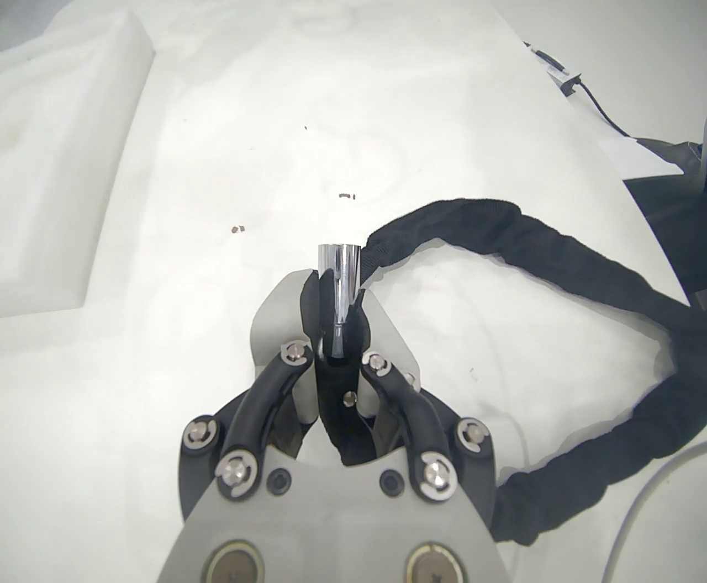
(1) Which would the camera see as farther away: the point at <291, 54> or the point at <279, 324>? Answer in a sentence.
Solution: Between the point at <279, 324> and the point at <291, 54>, the one that lies farther from the camera is the point at <291, 54>.
(2) Estimate the camera's range to the point at <158, 87>. Answer in a sentence.
Solution: Along the camera's viewing axis, the point at <158, 87> is 24.7 cm out.
(3) Who is nearer to the camera, the point at <274, 440> or the point at <353, 173>? Answer in a sentence.
Solution: In the depth comparison of the point at <274, 440> and the point at <353, 173>, the closer one is the point at <274, 440>.
(4) Along the viewing direction, how far away is the point at <591, 44>? Answer in a sentence.
Solution: Judging by eye, the point at <591, 44> is 115.1 cm from the camera.
